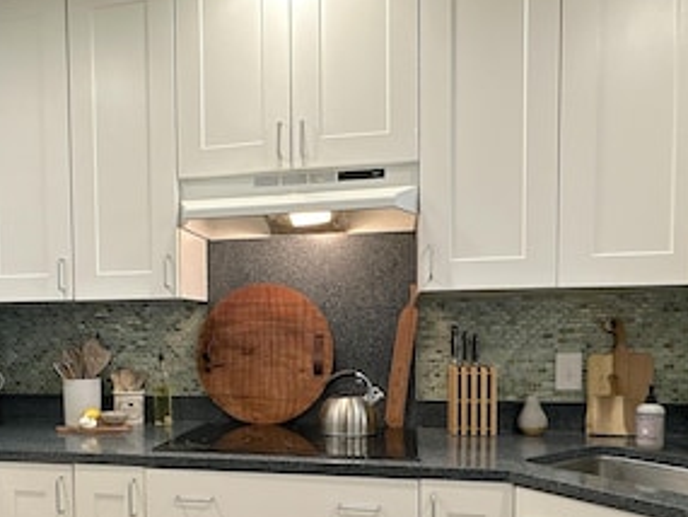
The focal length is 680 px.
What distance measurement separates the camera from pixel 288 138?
7.07 feet

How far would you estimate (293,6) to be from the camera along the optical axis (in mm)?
2187

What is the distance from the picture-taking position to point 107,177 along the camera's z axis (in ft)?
7.36

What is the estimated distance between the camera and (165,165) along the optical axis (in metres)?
2.21

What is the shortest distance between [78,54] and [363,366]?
1426 millimetres

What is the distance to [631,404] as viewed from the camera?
7.31 ft

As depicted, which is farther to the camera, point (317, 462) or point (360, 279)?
point (360, 279)

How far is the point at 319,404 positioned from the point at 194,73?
46.5 inches

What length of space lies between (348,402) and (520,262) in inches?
25.9

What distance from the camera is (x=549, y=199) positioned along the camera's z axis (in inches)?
81.8

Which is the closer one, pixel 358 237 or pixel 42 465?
pixel 42 465

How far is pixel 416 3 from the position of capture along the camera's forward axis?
7.06 feet

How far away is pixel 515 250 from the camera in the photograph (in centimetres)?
208

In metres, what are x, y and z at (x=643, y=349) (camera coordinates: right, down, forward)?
(0.93, 0.31, 2.30)

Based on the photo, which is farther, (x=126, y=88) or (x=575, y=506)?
(x=126, y=88)

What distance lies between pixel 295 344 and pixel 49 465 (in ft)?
3.03

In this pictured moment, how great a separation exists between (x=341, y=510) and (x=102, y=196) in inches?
50.8

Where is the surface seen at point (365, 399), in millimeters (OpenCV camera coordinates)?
(60, 471, 2207)

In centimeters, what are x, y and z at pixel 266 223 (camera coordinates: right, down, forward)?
(-27, -10, 227)

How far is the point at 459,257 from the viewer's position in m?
2.09

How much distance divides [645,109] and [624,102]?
6 centimetres
